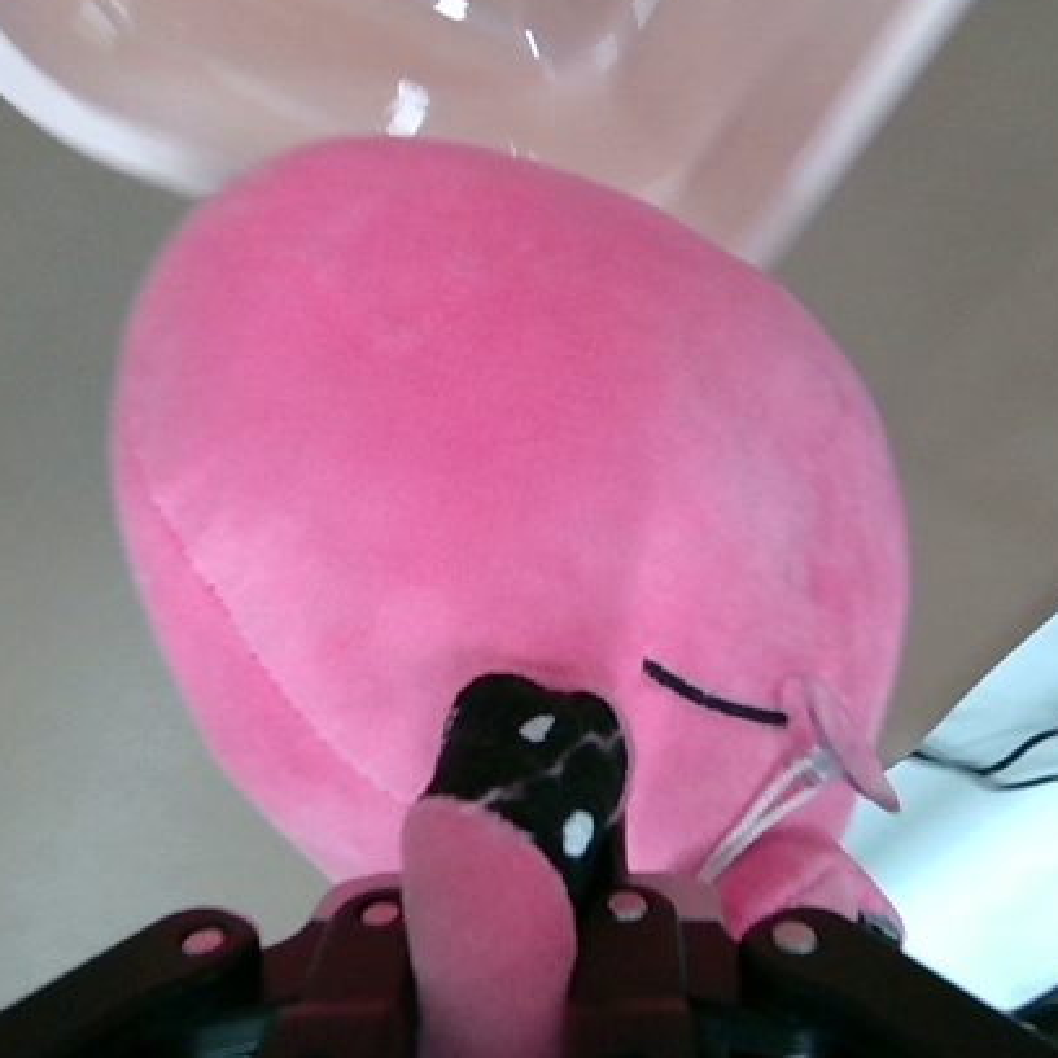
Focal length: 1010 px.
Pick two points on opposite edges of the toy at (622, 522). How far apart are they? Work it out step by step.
True size: about 17.3 cm
Edge pixels: (194, 714), (871, 411)
Apparent size = sqrt((871 - 194)^2 + (714 - 411)^2) = 742 px
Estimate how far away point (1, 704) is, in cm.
59.7
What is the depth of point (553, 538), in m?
0.199
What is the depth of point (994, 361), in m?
0.533
